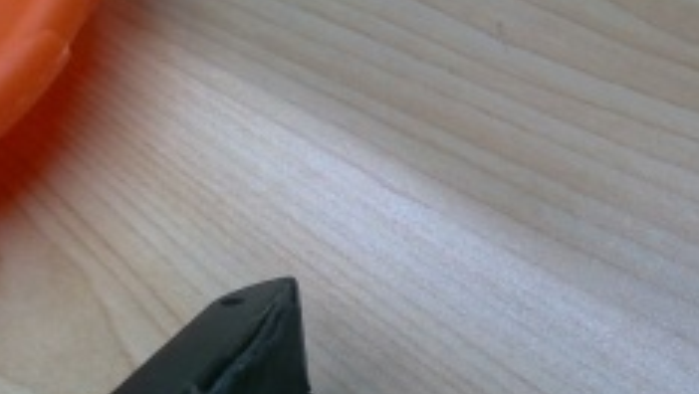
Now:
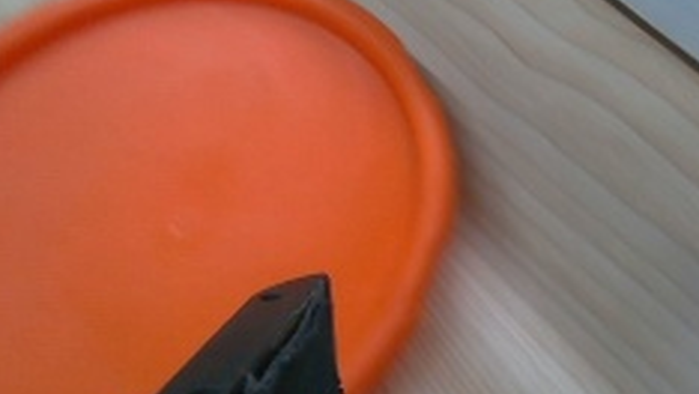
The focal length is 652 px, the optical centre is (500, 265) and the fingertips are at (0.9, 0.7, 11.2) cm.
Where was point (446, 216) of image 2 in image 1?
out of view
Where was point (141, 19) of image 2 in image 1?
out of view
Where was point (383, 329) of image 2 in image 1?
out of view
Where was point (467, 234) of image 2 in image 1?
[138, 19]
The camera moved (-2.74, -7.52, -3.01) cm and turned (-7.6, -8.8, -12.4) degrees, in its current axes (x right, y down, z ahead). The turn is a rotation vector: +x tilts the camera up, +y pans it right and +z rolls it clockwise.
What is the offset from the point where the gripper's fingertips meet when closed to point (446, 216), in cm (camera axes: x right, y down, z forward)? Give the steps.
Same point in image 1: out of view, so can't triangulate
Depth by eye ≈ 15.8 cm
Right of the camera = (x − centre x) × depth ÷ focal length = (446 − 500) × 15.8 ÷ 652 = -1.3 cm
Down from the camera = (y − centre y) × depth ÷ focal length = (216 − 265) × 15.8 ÷ 652 = -1.2 cm
Offset = (right, down, depth) − fingertips = (-1.3, -1.2, 15.8) − (0.9, 0.7, 11.2) = (-2.2, -1.9, 4.6) cm
Between the fingers? no
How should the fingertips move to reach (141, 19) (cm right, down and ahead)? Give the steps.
Same point in image 1: out of view, so can't triangulate
Depth by eye ≈ 19.4 cm
Right of the camera = (x − centre x) × depth ÷ focal length = (141 − 500) × 19.4 ÷ 652 = -10.7 cm
Down from the camera = (y − centre y) × depth ÷ focal length = (19 − 265) × 19.4 ÷ 652 = -7.3 cm
Offset = (right, down, depth) − fingertips = (-10.7, -7.3, 19.4) − (0.9, 0.7, 11.2) = (-11.6, -8.0, 8.2) cm
Between the fingers? no
